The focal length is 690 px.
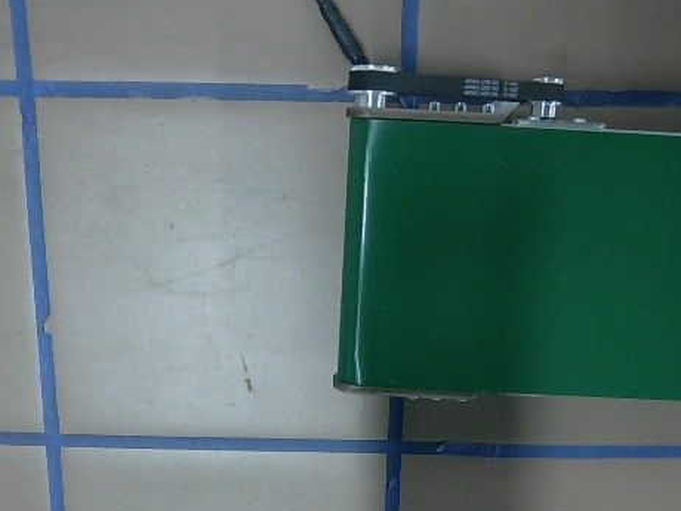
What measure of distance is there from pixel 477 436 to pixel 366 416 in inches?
3.11

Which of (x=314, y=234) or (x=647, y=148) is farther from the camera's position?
(x=314, y=234)

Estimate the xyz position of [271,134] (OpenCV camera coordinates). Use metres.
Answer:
(-0.044, -0.077, 0.439)

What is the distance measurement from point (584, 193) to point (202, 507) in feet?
1.100

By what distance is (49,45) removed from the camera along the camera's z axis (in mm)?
429

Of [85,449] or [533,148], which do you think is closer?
[533,148]

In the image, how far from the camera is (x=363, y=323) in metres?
0.387

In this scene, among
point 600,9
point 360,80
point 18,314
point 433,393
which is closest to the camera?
point 360,80

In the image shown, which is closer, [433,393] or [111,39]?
[433,393]

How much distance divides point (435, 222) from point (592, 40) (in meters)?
0.161

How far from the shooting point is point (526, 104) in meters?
0.400

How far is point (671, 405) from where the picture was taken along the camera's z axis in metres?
0.471

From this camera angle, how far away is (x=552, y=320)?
0.387 meters

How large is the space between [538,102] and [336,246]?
151 millimetres

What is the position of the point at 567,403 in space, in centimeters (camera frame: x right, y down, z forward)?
(15.7, 10.2, 47.1)

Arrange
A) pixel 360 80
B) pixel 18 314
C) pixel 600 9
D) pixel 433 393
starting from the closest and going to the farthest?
pixel 360 80 → pixel 433 393 → pixel 600 9 → pixel 18 314

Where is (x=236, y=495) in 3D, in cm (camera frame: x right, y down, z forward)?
(-7.5, 17.3, 48.4)

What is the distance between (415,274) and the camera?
1.257ft

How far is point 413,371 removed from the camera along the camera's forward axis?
39.0cm

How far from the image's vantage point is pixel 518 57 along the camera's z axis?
1.416ft

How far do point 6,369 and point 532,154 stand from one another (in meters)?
0.371

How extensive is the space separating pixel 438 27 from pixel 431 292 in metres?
0.166

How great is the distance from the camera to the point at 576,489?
482 mm
